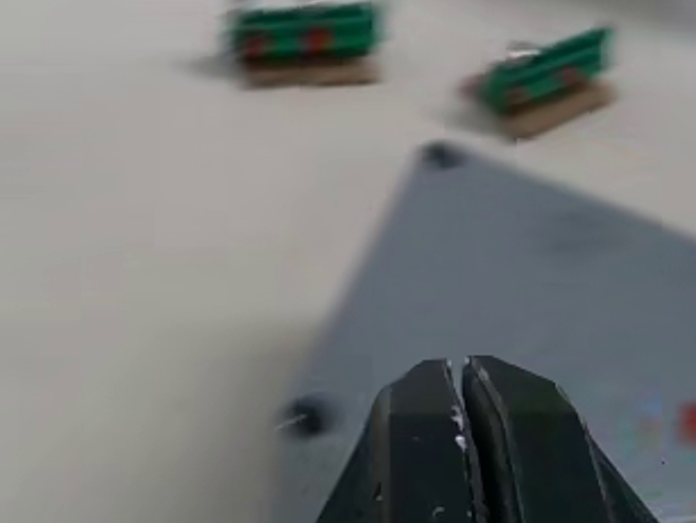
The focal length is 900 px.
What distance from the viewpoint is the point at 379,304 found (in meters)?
0.152

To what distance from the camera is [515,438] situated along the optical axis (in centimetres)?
7.3

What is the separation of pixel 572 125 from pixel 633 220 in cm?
10.8

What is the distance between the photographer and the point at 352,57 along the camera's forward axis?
0.906 ft

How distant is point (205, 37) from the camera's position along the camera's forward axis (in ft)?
0.909

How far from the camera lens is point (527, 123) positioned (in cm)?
26.9

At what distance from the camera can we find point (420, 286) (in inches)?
6.13

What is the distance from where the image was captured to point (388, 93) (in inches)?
10.74

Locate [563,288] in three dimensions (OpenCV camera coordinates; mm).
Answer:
(39, 5, 160)

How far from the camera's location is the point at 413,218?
0.546 feet

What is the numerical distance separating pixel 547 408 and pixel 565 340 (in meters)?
0.078

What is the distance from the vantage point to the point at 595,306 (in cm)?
15.8

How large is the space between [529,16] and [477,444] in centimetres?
25.6

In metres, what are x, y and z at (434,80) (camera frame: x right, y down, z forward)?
(0.027, -0.056, 0.280)

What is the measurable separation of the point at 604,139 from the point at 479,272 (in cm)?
13.3

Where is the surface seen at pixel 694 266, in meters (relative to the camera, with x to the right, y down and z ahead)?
(0.066, 0.001, 0.170)
